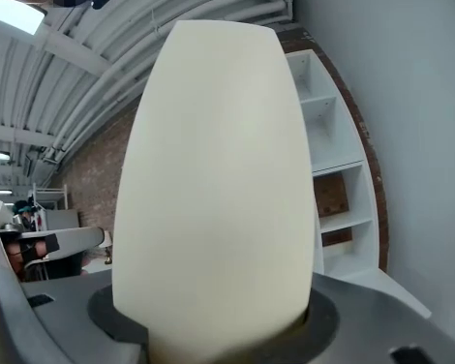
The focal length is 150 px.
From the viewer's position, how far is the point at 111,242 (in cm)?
127.7

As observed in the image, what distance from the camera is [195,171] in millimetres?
60

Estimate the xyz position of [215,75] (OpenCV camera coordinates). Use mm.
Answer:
(-6, -60, 72)

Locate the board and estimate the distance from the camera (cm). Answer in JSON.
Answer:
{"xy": [213, 177], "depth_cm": 6.0}

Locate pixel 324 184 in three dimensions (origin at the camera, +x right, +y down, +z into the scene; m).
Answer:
(0.588, 0.014, 0.821)

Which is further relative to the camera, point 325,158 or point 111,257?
point 111,257

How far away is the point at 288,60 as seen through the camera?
2.224 feet

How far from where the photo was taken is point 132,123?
137.9cm

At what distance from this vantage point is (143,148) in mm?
60

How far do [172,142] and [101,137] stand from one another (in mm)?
2343

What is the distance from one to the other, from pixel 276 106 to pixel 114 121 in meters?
2.183

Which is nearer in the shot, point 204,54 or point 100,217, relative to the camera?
point 204,54

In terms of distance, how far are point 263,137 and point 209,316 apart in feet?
0.267

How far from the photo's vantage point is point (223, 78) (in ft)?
0.235

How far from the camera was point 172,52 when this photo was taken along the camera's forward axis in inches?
2.80

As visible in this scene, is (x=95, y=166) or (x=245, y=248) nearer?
(x=245, y=248)

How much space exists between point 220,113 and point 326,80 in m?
0.901

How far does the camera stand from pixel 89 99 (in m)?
1.058
